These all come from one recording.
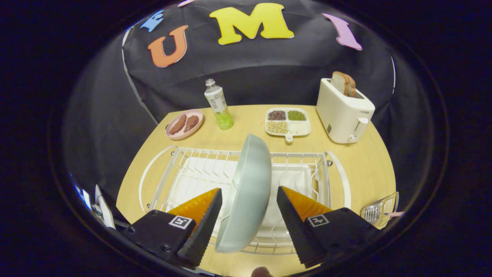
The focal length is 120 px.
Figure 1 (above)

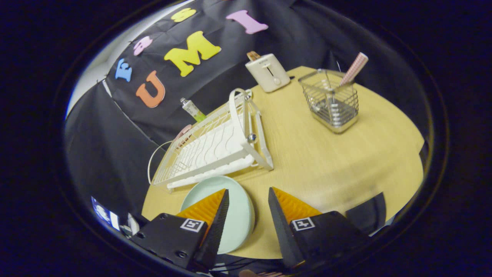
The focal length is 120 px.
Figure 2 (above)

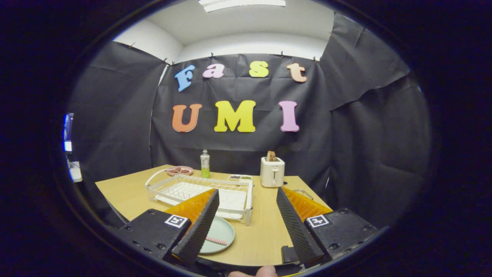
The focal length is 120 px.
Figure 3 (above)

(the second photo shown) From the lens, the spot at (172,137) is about 98.5 centimeters away.
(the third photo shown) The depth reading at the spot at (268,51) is 97.8 centimeters.
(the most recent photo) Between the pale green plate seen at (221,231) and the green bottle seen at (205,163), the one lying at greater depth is the green bottle.
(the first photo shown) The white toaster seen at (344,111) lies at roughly 25.7 centimeters from the camera.
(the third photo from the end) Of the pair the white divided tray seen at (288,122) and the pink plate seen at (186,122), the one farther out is the pink plate.
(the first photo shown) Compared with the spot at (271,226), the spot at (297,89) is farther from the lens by 31.9 centimeters.
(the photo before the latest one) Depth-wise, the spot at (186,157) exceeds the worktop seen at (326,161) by 29.5 centimeters.
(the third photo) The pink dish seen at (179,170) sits 79.0 centimeters from the camera.
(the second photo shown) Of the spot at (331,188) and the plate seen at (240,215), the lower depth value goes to the spot at (331,188).
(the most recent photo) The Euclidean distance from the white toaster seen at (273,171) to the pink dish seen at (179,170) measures 66.4 centimeters.
